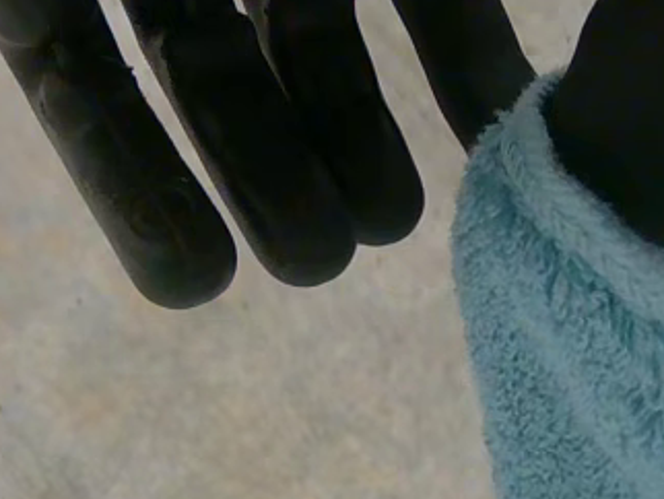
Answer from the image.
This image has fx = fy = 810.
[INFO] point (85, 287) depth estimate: 27.6 in.
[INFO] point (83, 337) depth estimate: 27.4 in.
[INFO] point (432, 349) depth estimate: 28.2 in.
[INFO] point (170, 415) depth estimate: 27.3 in.
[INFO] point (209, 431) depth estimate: 27.3 in.
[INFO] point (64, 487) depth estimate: 26.8 in.
